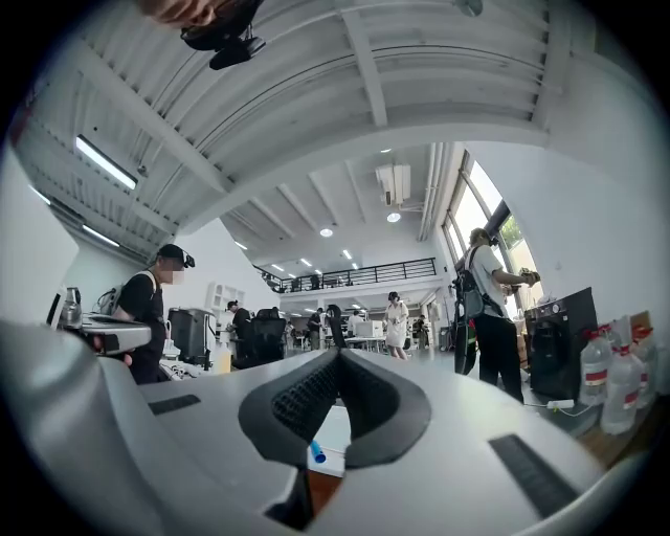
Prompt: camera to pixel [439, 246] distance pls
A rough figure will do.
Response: The depth is 581 cm.

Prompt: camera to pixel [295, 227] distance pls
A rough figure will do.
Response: The depth is 832 cm.

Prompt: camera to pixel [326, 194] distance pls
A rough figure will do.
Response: The depth is 633 cm.

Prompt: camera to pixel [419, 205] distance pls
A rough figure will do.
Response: The depth is 579 cm.

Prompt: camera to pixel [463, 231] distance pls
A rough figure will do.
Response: The depth is 425 cm.

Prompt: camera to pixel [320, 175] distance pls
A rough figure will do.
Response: The depth is 559 cm.

